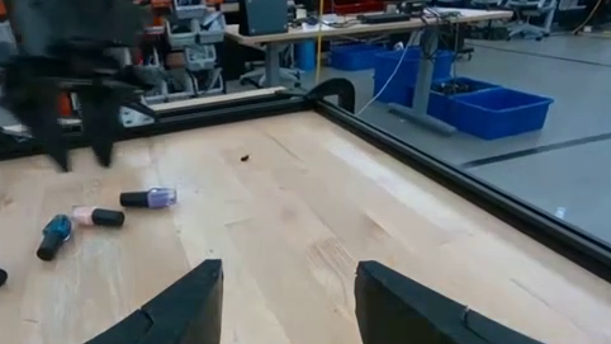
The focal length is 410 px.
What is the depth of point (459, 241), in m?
0.373
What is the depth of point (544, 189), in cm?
209.4
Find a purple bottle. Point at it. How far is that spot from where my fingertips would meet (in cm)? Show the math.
Where the fingertips would meet: at (286, 274), depth ≈ 10.9 cm
Purple bottle: at (159, 197), depth ≈ 45.3 cm
Ahead = object depth − fingertip depth = 45.3 − 10.9 = 34.4 cm
Right of the fingertips ≈ -10.7 cm
Down from the fingertips ≈ -2.6 cm
Distance = √(ahead² + right² + down²) = √(34.4² + (-10.7)² + (-2.6)²) = 36.1 cm
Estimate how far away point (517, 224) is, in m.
0.384
